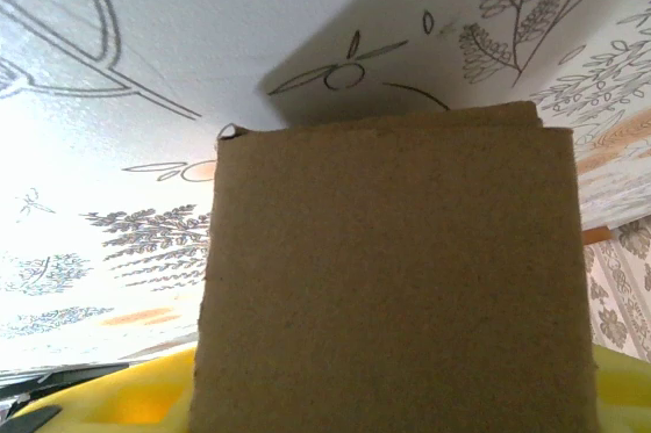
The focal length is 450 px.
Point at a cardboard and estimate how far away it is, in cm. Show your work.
Location: (392, 289)
Opposite edges: (205, 282), (586, 282)
Size in the image = 586 - 205 = 381 px
Physical size ≈ 4.9 cm
Depth = focal length · physical size / size in the image = 450 · 4.9 / 381 = 5.8 cm
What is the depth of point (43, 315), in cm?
17.0
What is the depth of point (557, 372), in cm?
5.4
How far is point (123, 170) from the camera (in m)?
0.078
